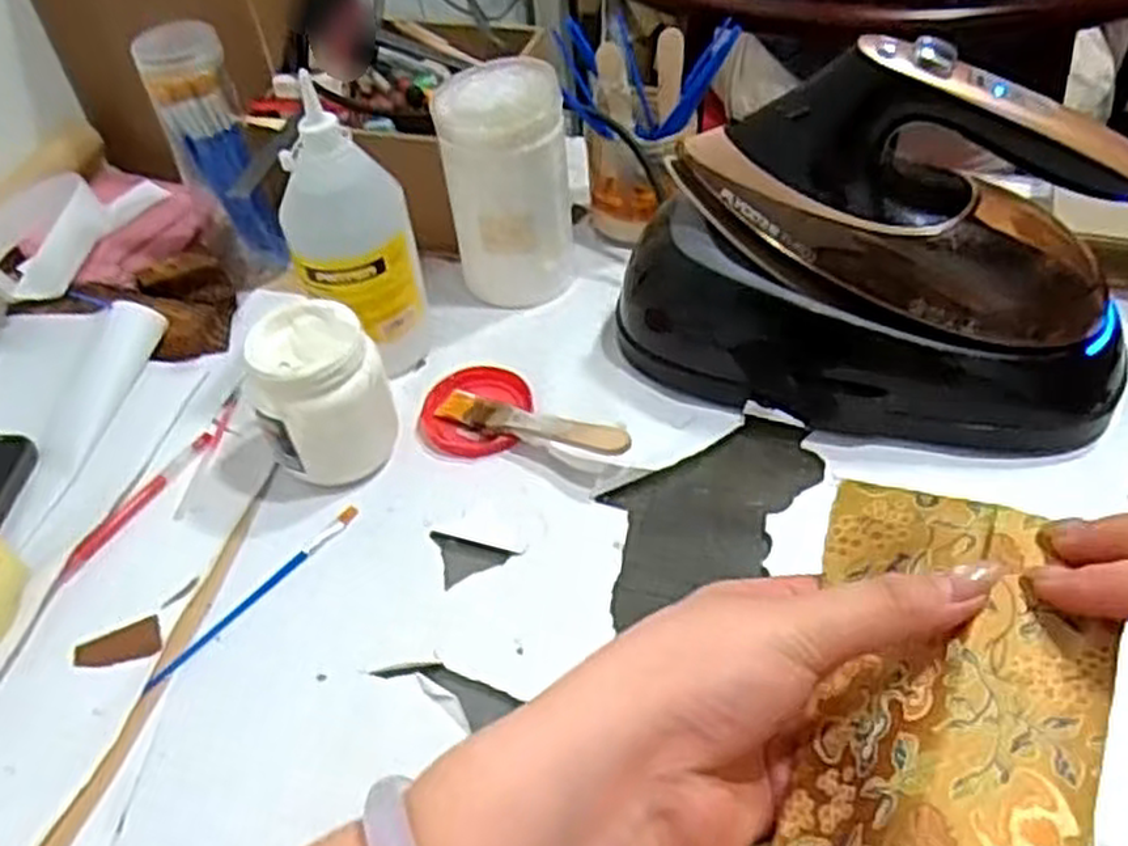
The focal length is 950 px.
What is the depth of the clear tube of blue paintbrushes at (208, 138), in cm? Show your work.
Endpoints: (164, 22), (271, 280)
Real size: about 20.2 cm
Size in the image = sqrt((271 - 164)^2 + (280 - 22)^2) = 279 px
Distance from the camera = focal length * real size / size in the image = 950 * 20.2 / 279 = 68.8 cm
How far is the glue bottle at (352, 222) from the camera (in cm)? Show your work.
Endpoints: (302, 70), (391, 376)
Real size: about 20.0 cm
Size in the image = sqrt((391 - 302)^2 + (376 - 70)^2) = 319 px
Distance from the camera = focal length * real size / size in the image = 950 * 20.0 / 319 = 59.6 cm
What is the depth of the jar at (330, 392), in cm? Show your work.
Endpoints: (320, 298), (320, 487)
Real size: about 11.3 cm
Size in the image = 487 - 298 = 189 px
Distance from the camera = focal length * real size / size in the image = 950 * 11.3 / 189 = 56.8 cm
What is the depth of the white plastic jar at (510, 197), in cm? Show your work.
Endpoints: (487, 61), (537, 306)
Real size: about 17.3 cm
Size in the image = sqrt((537 - 487)^2 + (306 - 61)^2) = 250 px
Distance from the camera = focal length * real size / size in the image = 950 * 17.3 / 250 = 65.7 cm
